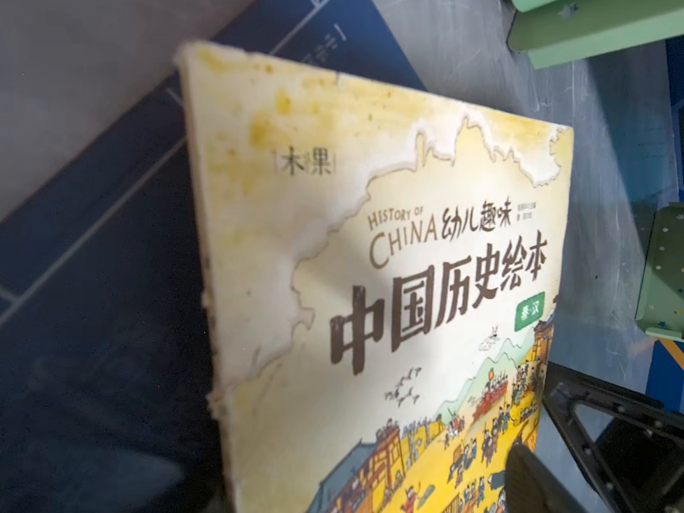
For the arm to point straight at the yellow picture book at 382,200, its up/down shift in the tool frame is 58 millimetres up.
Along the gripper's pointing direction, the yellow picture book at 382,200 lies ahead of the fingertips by 29 millimetres.
